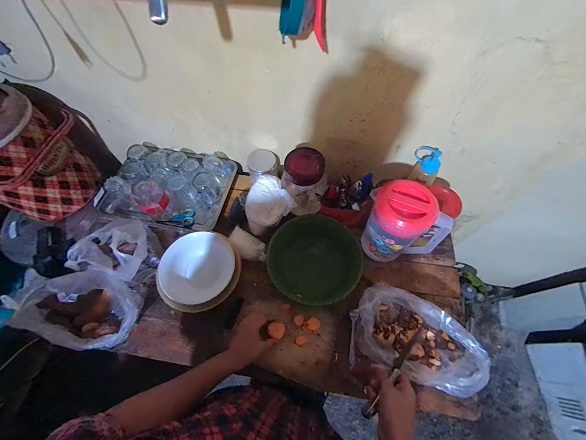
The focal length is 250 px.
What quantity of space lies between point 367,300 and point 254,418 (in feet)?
1.24

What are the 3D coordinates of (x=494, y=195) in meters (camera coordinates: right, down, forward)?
(0.620, -0.076, 0.775)

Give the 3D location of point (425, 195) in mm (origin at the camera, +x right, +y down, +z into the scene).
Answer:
(284, -52, 538)

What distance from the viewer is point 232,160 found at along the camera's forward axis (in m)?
0.87

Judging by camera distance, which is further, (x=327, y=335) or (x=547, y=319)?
(x=547, y=319)

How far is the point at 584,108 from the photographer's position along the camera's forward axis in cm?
50.4

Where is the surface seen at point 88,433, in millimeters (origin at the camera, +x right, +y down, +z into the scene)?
(-259, 272, 319)

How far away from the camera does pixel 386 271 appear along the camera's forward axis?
71.1 cm

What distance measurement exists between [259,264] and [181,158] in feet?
1.43

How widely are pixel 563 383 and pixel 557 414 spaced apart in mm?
150

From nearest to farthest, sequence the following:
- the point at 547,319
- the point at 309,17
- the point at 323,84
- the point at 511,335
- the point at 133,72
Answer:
1. the point at 309,17
2. the point at 323,84
3. the point at 133,72
4. the point at 547,319
5. the point at 511,335

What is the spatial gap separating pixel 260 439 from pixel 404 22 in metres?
0.65

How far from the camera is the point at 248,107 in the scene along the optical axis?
2.200 feet

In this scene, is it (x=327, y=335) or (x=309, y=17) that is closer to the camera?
(x=309, y=17)

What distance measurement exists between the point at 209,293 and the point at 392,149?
2.064 feet

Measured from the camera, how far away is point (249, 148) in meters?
0.79

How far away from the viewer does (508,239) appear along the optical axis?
56.52 inches

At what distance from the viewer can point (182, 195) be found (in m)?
0.77

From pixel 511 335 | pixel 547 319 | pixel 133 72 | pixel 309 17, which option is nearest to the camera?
pixel 309 17

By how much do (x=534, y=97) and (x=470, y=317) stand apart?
0.98 m

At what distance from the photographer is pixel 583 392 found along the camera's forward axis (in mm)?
1064

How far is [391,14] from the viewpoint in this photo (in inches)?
17.01
